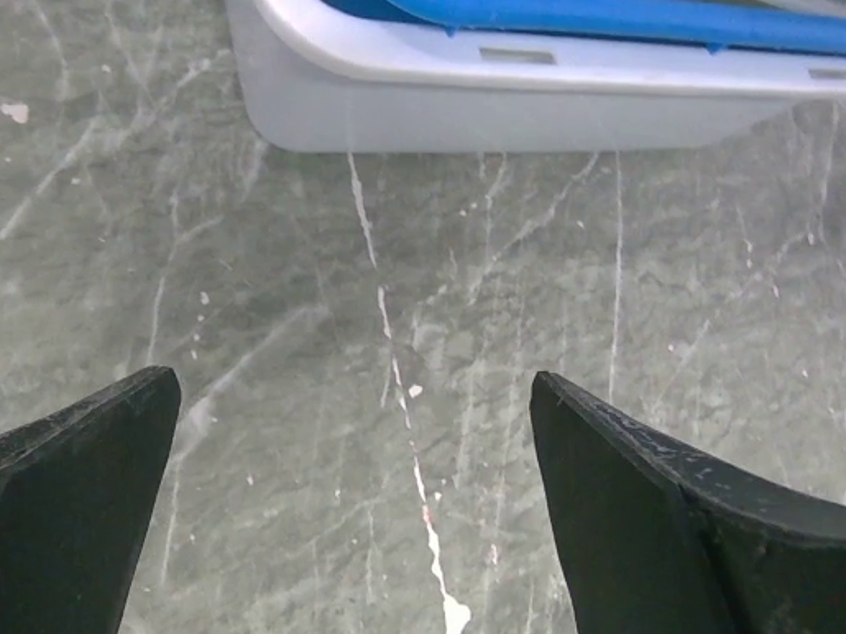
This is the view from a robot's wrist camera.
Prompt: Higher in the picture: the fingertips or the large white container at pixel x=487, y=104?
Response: The large white container at pixel x=487, y=104.

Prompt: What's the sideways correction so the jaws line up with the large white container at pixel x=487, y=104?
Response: 51 mm right.

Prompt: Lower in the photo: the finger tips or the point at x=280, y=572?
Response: The point at x=280, y=572.

